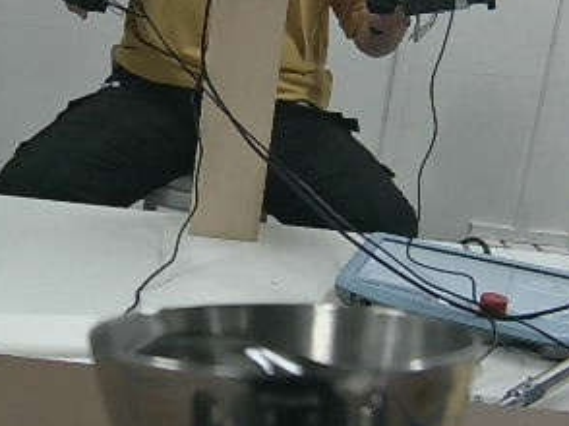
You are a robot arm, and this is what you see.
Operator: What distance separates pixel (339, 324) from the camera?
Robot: 14 centimeters from the camera.
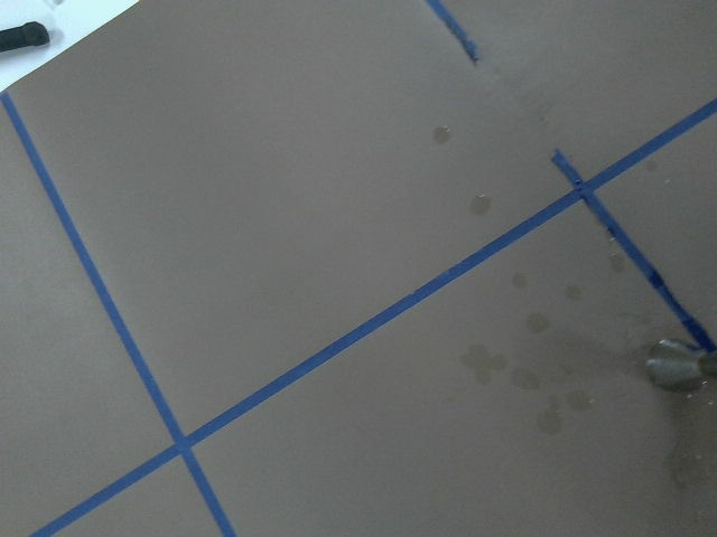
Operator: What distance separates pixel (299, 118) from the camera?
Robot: 48 centimeters from the camera.
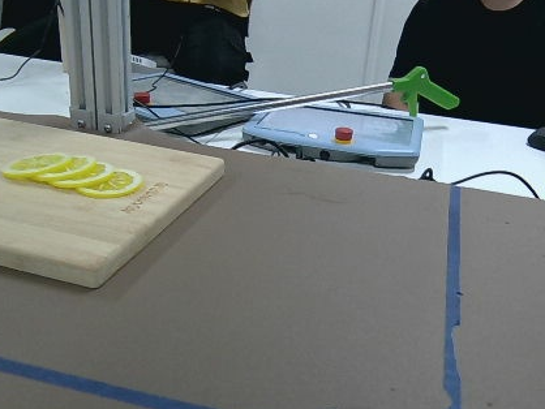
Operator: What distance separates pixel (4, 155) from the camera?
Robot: 58 centimeters from the camera.
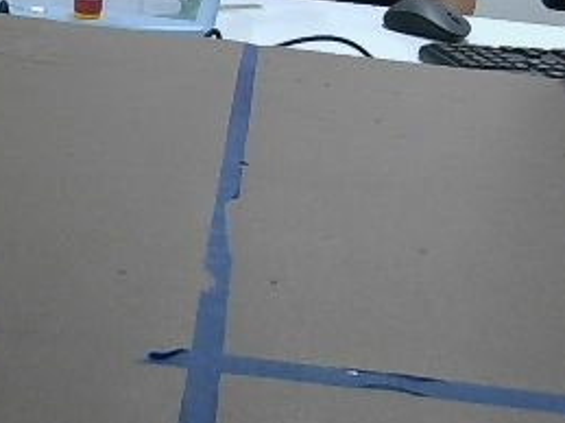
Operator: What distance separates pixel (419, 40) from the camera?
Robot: 121 centimeters from the camera.
